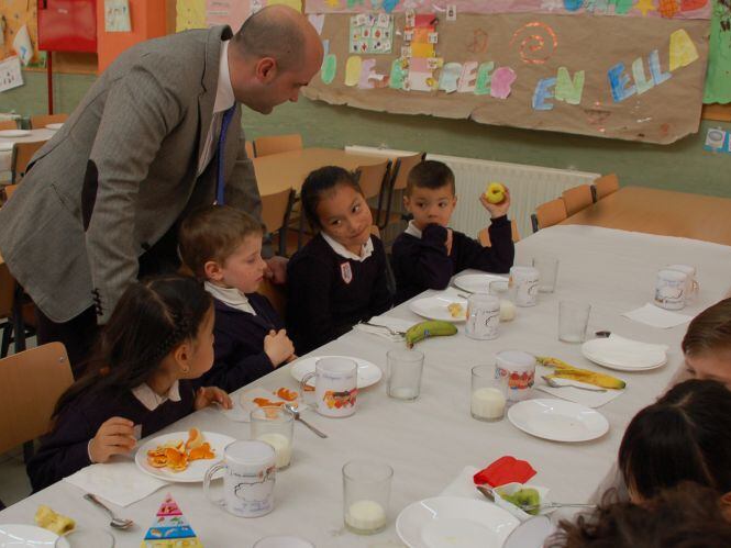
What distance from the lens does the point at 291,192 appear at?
4312 mm

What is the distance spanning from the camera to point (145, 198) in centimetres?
236

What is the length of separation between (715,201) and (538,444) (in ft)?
11.4

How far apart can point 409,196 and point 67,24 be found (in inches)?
206

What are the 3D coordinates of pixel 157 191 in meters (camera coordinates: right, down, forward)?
(-0.59, -0.24, 2.37)

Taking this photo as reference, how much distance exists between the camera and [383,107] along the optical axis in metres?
6.15

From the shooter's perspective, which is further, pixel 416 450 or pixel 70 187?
pixel 70 187

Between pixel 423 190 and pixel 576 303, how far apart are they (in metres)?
0.86

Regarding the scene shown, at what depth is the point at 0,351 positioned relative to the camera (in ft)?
13.0

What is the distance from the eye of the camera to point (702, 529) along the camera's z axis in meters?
0.93

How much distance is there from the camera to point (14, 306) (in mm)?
3056

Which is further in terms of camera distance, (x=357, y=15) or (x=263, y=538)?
(x=357, y=15)

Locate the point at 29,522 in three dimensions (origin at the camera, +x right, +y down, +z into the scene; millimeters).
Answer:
(-567, 419, 1383)

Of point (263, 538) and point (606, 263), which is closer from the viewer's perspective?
point (263, 538)

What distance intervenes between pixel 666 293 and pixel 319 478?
1.63 meters

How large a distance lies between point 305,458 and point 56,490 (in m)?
0.47

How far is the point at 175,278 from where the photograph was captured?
184cm

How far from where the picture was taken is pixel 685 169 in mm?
5239

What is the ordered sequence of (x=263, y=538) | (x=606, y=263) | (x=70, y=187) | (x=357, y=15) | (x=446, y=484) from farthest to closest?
(x=357, y=15)
(x=606, y=263)
(x=70, y=187)
(x=446, y=484)
(x=263, y=538)

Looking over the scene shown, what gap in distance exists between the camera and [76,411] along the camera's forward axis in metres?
1.72

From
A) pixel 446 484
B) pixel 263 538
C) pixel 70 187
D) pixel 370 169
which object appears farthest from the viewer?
pixel 370 169

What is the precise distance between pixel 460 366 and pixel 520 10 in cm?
393

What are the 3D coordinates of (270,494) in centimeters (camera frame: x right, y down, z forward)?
(-16, 38, 143)
